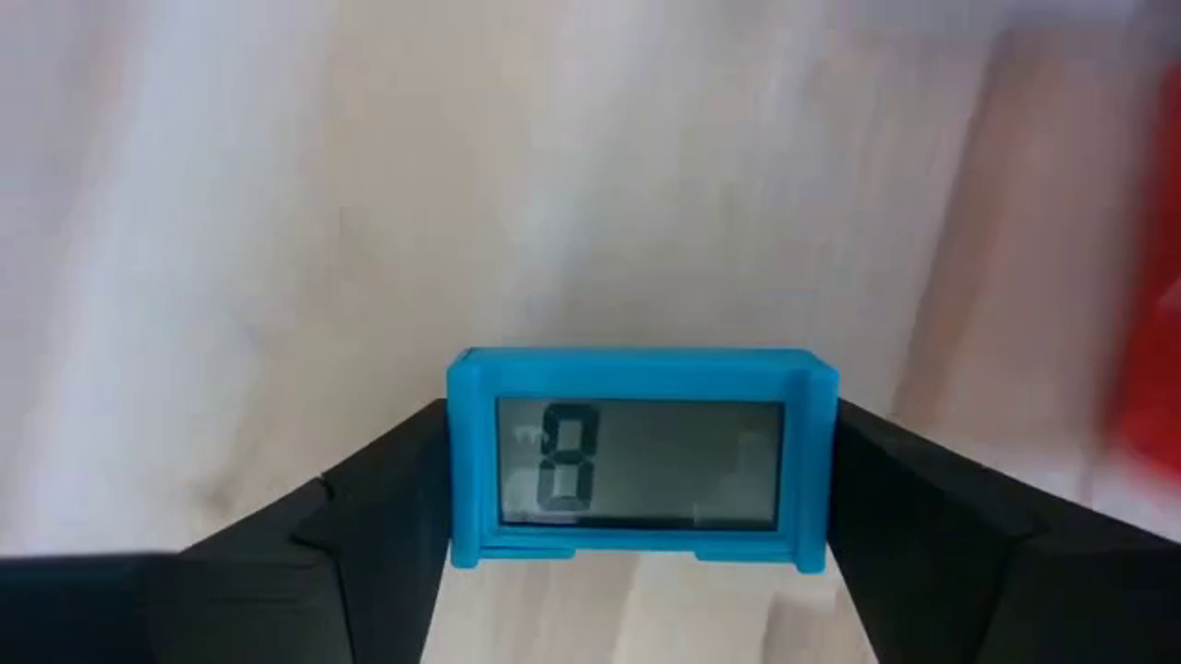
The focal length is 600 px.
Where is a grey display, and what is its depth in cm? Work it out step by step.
Location: (613, 462)
Edge pixels: (500, 462), (778, 466)
Size in pixels = √((778 - 500)² + (466 - 462)²) = 278 px
True size ≈ 4.8 cm
Distance from the camera = focal length × true size / size in pixels = 600 × 4.8 / 278 = 10.4 cm
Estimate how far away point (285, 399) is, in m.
0.135
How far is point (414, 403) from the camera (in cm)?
13.5
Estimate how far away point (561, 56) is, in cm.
13.1
